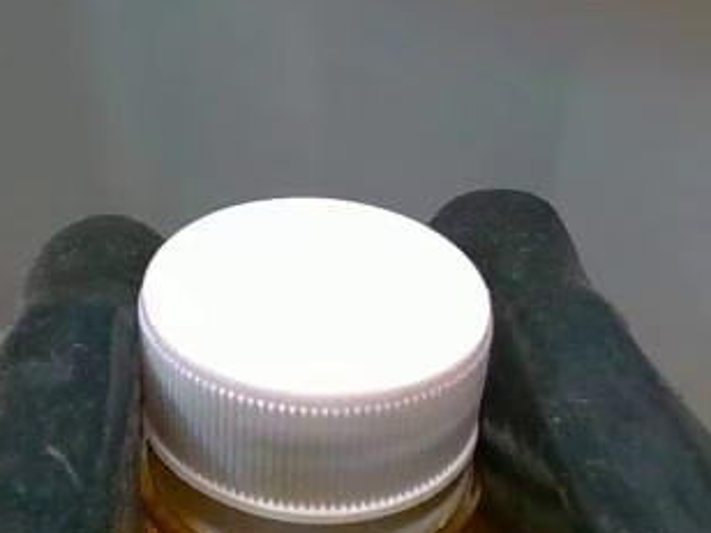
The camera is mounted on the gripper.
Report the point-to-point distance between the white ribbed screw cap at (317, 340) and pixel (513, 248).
2.4 cm
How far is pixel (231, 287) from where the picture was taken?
7.3 cm
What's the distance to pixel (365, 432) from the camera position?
6.6 cm
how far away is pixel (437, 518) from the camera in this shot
7.4 cm
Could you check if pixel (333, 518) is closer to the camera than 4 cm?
Nope
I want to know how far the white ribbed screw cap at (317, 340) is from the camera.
6.8 cm
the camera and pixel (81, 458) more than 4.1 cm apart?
Yep
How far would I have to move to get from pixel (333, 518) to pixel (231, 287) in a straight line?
1.9 cm
